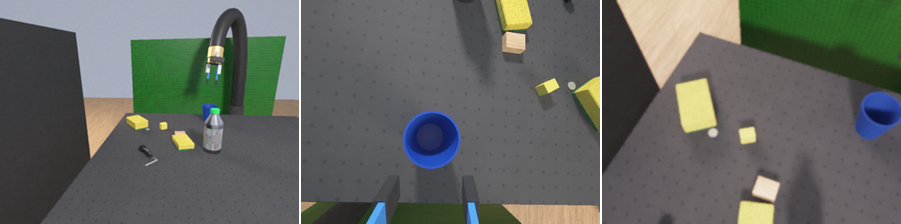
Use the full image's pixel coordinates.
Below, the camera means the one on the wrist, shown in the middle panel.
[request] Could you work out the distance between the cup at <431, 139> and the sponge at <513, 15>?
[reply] The estimated distance from the sponge at <513, 15> to the cup at <431, 139> is 0.303 m.
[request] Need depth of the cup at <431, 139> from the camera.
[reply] From where the picture was taken, the cup at <431, 139> is about 0.291 m away.
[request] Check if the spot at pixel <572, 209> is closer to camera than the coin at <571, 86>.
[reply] no
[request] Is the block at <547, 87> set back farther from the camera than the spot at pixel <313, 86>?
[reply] yes
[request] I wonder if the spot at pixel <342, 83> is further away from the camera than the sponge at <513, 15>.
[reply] no
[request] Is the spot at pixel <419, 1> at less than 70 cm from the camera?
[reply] yes
